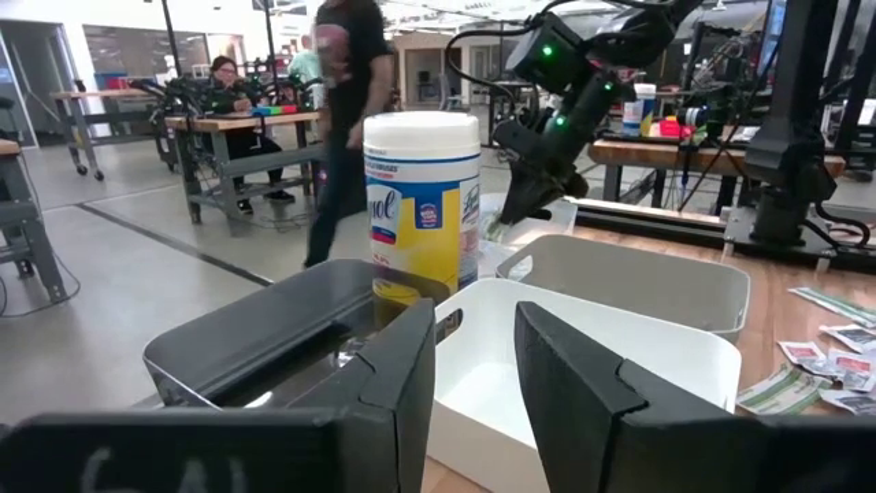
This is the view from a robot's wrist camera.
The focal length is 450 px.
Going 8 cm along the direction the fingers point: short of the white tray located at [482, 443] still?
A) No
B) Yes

B

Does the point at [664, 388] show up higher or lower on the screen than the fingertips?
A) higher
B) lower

B

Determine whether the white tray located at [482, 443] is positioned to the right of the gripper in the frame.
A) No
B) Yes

B

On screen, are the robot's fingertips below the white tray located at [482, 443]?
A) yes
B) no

B

